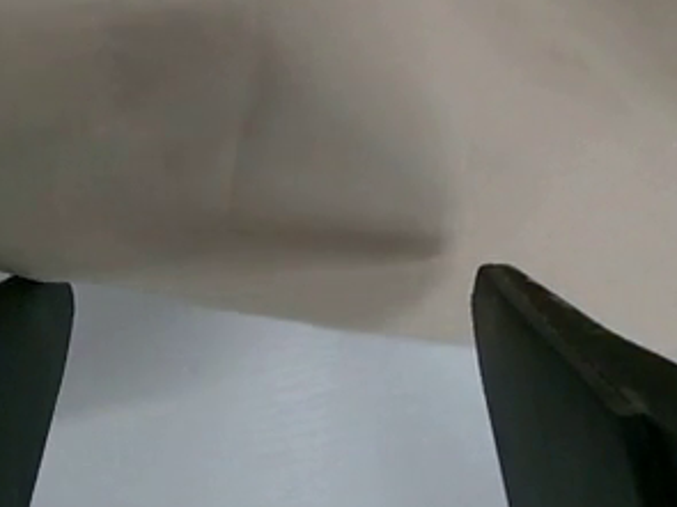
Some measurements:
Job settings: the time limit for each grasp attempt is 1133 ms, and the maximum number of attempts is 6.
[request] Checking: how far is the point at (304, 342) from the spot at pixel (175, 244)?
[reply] 4.7 cm
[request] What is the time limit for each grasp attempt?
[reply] The time limit for each grasp attempt is 1133 ms.
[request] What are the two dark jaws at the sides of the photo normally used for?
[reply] They are used to grip and hold objects.
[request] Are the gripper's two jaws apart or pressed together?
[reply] Apart
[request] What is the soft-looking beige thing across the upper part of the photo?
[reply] Probably a piece of cloth
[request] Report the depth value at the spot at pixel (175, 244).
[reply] 16.3 cm
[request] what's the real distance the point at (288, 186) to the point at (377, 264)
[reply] 2.9 cm
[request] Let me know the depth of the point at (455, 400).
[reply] 23.0 cm
